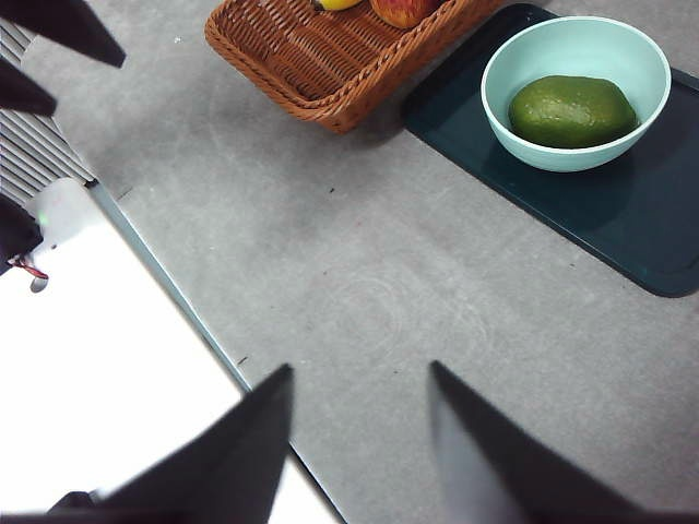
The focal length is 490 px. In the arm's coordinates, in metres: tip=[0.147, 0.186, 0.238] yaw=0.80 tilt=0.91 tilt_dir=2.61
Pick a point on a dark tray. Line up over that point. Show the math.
Dark tray: pixel (655, 207)
Spot straight below the gripper: (456, 472)
Offset right in the image ≈ 0.151 m
Offset up in the image ≈ 0.166 m
Image right, in the arm's axes = (cos(yaw), sin(yaw)) = (cos(0.80), sin(0.80)) = (0.697, 0.717)
Image up, in the arm's axes = (-sin(yaw), cos(yaw)) = (-0.717, 0.697)
Move = offset right × image right + offset up × image up = 0.151 × (0.697, 0.717) + 0.166 × (-0.717, 0.697) = (-0.014, 0.224) m
New position = tip + move = (0.147, 0.186) + (-0.014, 0.224) = (0.133, 0.410) m
Length of the move = √((-0.014)² + 0.224²) = 0.224 m
Lined up before the move (within 0.02 m)? 0.224 ≥ 0.02, so no
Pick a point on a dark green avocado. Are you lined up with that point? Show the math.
Dark green avocado: pixel (571, 110)
Spot straight below the gripper: (456, 472)
Offset right in the image ≈ 0.102 m
Offset up in the image ≈ 0.219 m
Image right, in the arm's axes = (cos(yaw), sin(yaw)) = (cos(0.80), sin(0.80)) = (0.697, 0.717)
Image up, in the arm's axes = (-sin(yaw), cos(yaw)) = (-0.717, 0.697)
Move = offset right × image right + offset up × image up = 0.102 × (0.697, 0.717) + 0.219 × (-0.717, 0.697) = (-0.086, 0.226) m
New position = tip + move = (0.147, 0.186) + (-0.086, 0.226) = (0.061, 0.412) m
Length of the move = √((-0.086)² + 0.226²) = 0.242 m
Lined up (within 0.02 m)? 0.242 ≥ 0.02, so no
